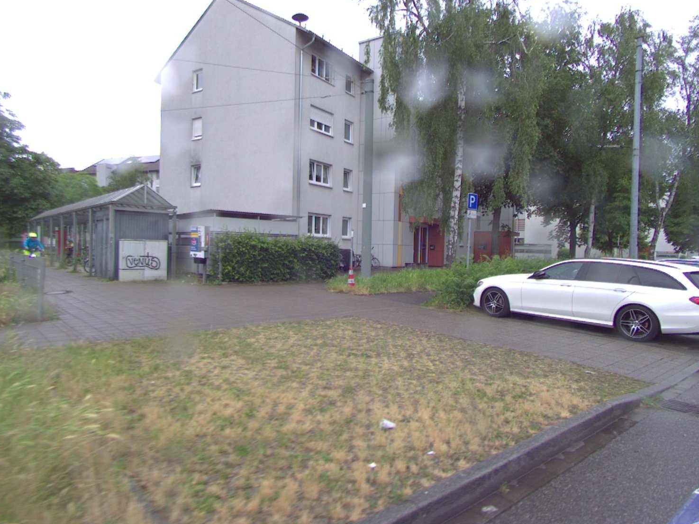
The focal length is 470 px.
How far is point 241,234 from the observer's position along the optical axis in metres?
15.5

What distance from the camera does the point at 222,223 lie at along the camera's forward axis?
53.2 ft

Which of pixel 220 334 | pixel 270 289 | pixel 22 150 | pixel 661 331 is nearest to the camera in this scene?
pixel 220 334

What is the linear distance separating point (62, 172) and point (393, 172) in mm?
66828

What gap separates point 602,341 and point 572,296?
102 centimetres

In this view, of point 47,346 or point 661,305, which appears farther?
point 661,305

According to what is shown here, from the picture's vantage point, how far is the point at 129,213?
622 inches

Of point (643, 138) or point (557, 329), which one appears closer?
point (557, 329)

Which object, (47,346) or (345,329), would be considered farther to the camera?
(345,329)

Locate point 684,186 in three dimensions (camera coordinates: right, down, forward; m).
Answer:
(25.38, -5.52, 36.73)

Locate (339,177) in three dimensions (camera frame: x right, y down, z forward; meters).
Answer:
(-0.60, -4.49, 25.90)

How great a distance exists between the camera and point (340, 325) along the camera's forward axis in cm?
869

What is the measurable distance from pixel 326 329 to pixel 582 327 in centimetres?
543

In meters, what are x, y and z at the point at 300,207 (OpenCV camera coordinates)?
(-2.43, -2.62, 23.18)

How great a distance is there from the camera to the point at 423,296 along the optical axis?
13.5 m

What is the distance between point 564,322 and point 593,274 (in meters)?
1.33

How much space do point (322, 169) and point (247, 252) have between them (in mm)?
10515

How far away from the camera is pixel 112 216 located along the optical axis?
50.5ft

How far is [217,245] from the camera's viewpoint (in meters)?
15.4

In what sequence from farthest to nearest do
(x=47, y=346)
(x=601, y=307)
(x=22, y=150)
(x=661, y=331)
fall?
(x=22, y=150), (x=601, y=307), (x=661, y=331), (x=47, y=346)

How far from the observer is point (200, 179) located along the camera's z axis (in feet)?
86.5

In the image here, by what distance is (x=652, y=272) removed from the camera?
8.88 meters

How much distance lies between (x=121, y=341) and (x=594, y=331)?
337 inches
